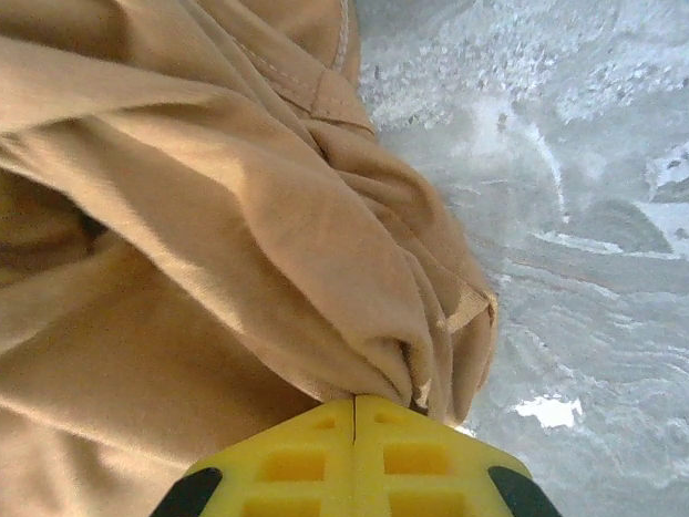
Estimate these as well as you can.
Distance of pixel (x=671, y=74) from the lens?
4.7 inches

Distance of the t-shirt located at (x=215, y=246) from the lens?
3.3 inches

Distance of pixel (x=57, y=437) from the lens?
4.4 inches

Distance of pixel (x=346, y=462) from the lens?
2.6 inches

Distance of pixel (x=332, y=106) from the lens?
4.8 inches

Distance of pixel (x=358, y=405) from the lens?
3.4 inches

